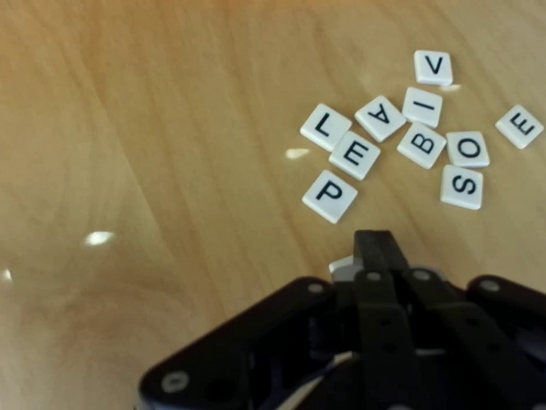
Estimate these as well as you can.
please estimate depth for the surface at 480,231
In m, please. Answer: It's roughly 0.188 m from the lens.
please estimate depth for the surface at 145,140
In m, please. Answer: It's roughly 0.194 m from the lens.
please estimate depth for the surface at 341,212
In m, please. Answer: It's roughly 0.183 m from the lens.
